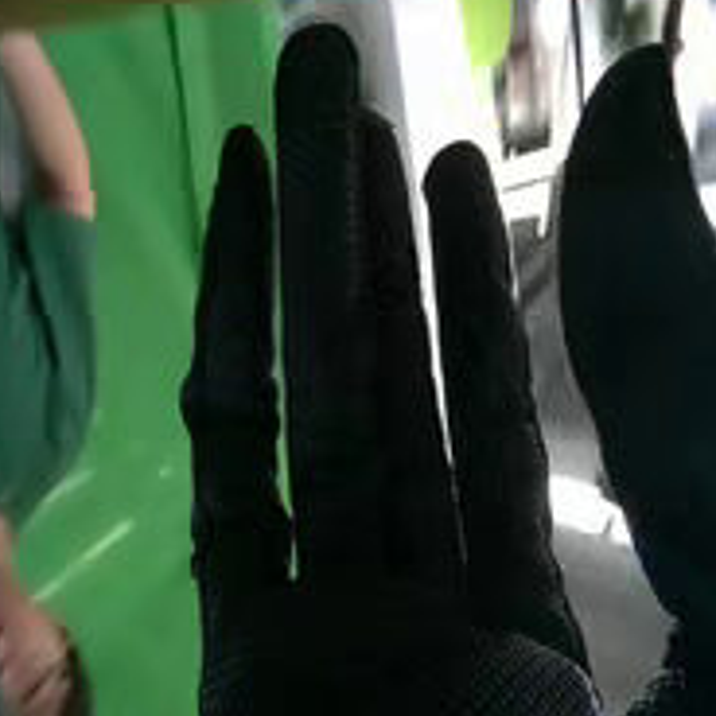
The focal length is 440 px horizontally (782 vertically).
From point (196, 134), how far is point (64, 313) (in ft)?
2.092

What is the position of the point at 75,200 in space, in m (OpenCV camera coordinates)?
(-0.471, -0.148, 0.759)

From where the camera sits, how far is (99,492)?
3.758 feet

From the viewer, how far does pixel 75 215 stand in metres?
0.762

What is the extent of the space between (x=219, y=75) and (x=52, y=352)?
29.79 inches

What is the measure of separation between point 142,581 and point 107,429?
25.1 cm

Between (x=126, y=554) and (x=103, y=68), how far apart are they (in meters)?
0.706

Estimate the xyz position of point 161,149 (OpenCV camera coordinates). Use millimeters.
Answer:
(-545, -326, 1255)

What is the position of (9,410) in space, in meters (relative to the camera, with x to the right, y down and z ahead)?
(-0.531, 0.046, 0.695)

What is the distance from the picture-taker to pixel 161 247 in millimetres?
1260

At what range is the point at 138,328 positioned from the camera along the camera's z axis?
121.7cm

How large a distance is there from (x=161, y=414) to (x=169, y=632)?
34.7cm

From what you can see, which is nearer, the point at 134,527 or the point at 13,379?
the point at 13,379

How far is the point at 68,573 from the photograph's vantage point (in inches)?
42.84

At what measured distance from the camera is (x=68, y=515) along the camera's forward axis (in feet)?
3.586

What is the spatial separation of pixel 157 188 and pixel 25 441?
2.058 ft

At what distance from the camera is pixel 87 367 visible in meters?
0.796

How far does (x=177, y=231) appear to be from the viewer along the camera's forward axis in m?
1.292

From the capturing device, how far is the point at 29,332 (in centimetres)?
71.9
